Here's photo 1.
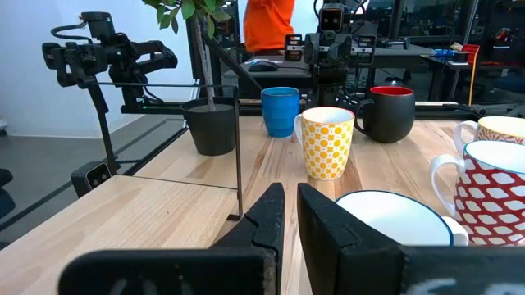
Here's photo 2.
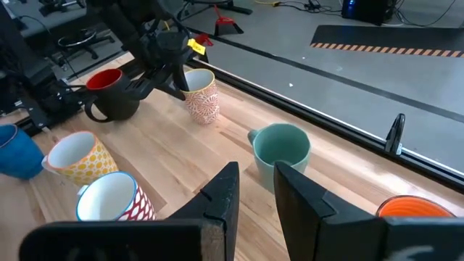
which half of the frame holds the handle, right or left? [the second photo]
left

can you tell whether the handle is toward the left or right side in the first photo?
right

